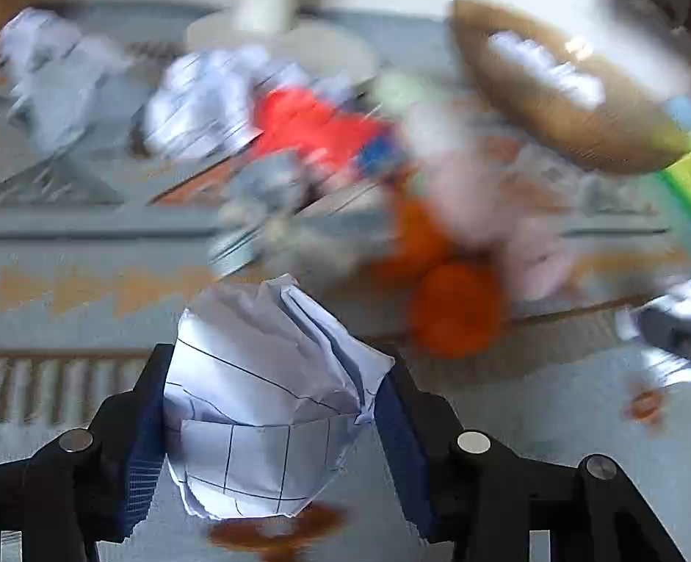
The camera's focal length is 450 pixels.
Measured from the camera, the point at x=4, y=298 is 14.2cm away.
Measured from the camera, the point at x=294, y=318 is 10.8cm away.
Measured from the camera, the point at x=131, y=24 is 31.6cm away.
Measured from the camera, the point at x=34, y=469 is 5.9cm away.
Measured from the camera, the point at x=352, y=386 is 10.4cm away.
